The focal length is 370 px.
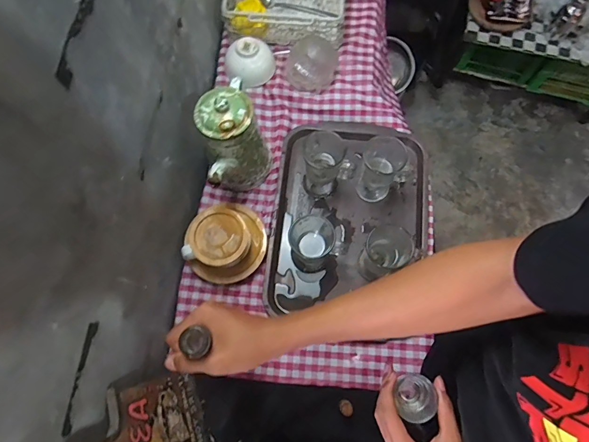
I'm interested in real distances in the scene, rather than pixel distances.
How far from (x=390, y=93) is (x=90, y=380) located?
807 millimetres

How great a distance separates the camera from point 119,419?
49.0 cm

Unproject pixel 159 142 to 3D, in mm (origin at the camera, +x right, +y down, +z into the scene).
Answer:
(-218, -126, 602)

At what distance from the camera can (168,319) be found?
2.313ft

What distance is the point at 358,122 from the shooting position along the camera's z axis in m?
0.804

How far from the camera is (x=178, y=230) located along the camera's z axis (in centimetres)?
71.0

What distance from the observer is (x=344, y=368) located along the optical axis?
2.230 feet

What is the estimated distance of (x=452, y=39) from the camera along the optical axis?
4.580 feet

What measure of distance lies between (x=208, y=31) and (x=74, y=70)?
0.479m

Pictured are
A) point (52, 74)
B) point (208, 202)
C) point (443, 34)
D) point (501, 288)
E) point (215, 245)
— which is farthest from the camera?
point (443, 34)

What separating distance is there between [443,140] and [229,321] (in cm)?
153.9

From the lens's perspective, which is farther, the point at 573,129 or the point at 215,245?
the point at 573,129

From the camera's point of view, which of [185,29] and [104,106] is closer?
[104,106]

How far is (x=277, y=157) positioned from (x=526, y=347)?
58.0 cm

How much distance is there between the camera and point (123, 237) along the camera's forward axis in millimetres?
518

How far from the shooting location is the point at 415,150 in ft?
2.586

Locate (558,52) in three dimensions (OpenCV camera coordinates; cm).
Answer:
(90.3, -57.5, 126.6)

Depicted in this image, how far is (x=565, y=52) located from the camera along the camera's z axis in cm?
126.4

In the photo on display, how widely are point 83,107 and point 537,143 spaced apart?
1.815 m

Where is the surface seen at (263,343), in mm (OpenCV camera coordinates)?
(-32, 126, 384)

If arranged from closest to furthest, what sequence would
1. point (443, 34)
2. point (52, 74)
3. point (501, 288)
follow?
point (501, 288) < point (52, 74) < point (443, 34)

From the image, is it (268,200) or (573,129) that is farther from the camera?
(573,129)

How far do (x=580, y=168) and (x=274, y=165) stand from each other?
153.2cm
